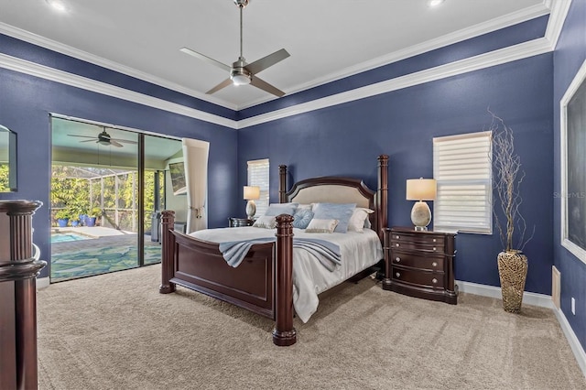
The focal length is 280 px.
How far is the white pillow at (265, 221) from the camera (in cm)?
436.9
